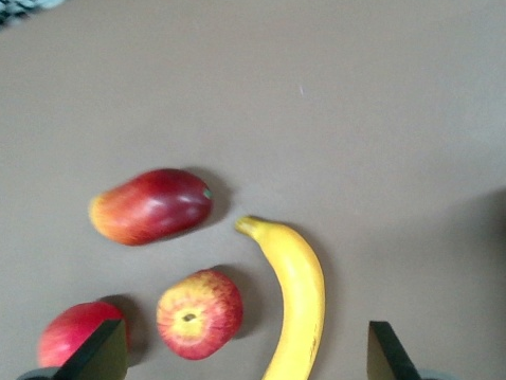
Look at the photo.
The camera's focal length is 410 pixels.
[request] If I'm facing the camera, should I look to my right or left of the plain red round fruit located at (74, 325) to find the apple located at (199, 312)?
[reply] left
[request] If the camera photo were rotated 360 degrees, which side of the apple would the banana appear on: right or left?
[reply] right
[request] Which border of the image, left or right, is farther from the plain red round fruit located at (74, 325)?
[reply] right
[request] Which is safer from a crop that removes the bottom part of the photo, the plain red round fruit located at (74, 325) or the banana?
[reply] the banana
